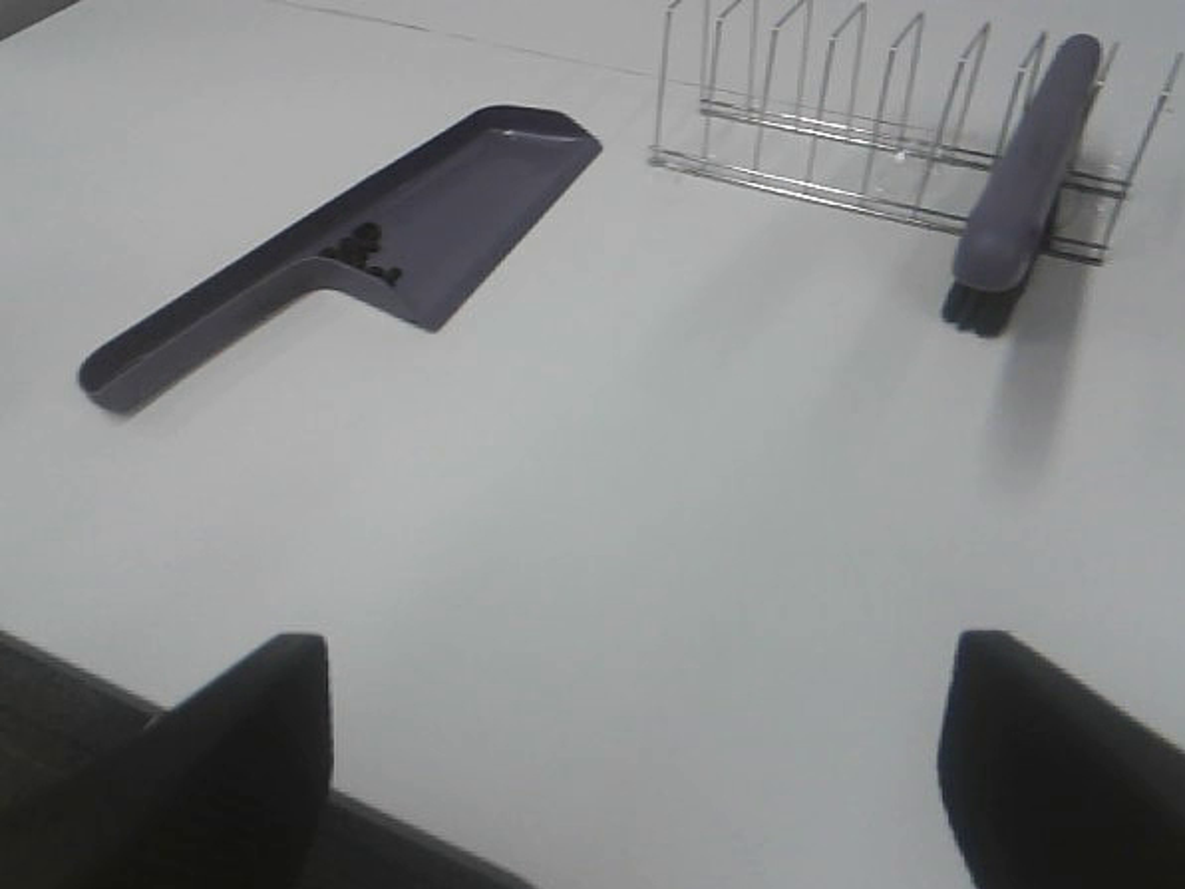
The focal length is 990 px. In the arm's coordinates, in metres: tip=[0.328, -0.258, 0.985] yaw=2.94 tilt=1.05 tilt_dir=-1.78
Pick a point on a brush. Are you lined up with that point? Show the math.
Brush: pixel (1022, 170)
Spot straight below the gripper: below the image
Gap right in the image ≈ 0.190 m
Gap up in the image ≈ 0.338 m
Image right, in the arm's axes = (cos(yaw), sin(yaw)) = (cos(2.94), sin(2.94)) = (-0.980, 0.200)
Image up, in the arm's axes = (-sin(yaw), cos(yaw)) = (-0.200, -0.980)
Move = gap right * image right + gap up * image up = 0.190 * (-0.980, 0.200) + 0.338 * (-0.200, -0.980) = (-0.254, -0.293) m
Target = tip + move = (0.328, -0.258) + (-0.254, -0.293) = (0.074, -0.551) m
Length of the move = sqrt((-0.254)^2 + (-0.293)^2) = 0.388 m
Lined up (within 0.02 m)? 0.388 >= 0.02, so no
